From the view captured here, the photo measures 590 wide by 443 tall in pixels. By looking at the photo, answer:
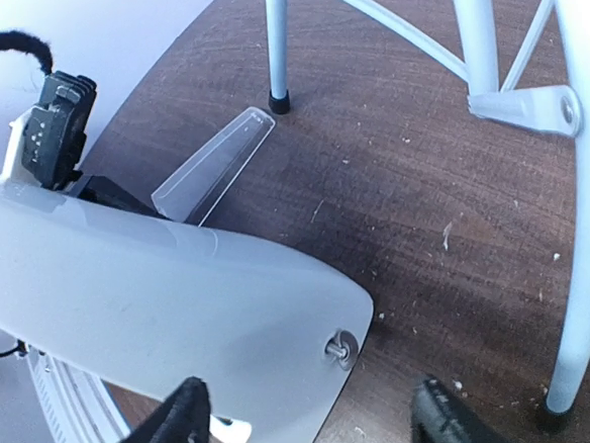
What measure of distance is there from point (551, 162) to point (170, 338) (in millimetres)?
231

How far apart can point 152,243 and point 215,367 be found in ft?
0.162

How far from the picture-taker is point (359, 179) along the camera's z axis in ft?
0.789

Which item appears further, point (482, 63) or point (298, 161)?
point (298, 161)

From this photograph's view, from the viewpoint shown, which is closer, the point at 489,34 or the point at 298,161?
the point at 489,34

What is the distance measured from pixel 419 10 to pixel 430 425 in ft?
1.180

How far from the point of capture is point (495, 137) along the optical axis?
202 mm

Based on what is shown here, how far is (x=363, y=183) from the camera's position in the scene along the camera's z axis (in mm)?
238

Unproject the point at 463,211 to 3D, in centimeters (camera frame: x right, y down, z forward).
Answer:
(10.3, -0.5, 19.4)

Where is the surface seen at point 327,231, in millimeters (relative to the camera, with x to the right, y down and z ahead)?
(23, 7, 235)

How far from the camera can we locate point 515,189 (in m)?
0.182

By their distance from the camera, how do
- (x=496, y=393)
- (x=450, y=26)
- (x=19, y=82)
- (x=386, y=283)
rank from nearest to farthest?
(x=496, y=393)
(x=386, y=283)
(x=450, y=26)
(x=19, y=82)

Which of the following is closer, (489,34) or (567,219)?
(489,34)

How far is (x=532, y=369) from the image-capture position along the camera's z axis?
0.138 m

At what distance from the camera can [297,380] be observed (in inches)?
5.00

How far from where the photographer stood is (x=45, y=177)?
0.494ft

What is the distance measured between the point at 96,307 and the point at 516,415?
0.647 ft

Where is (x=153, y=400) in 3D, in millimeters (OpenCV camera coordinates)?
(-119, 149, 244)

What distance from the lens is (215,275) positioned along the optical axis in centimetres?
11.2

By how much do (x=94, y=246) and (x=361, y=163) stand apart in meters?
0.192

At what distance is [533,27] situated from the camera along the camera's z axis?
0.453 ft

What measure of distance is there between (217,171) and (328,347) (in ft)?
0.756

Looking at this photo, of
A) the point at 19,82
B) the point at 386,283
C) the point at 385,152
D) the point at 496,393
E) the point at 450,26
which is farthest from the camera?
the point at 19,82
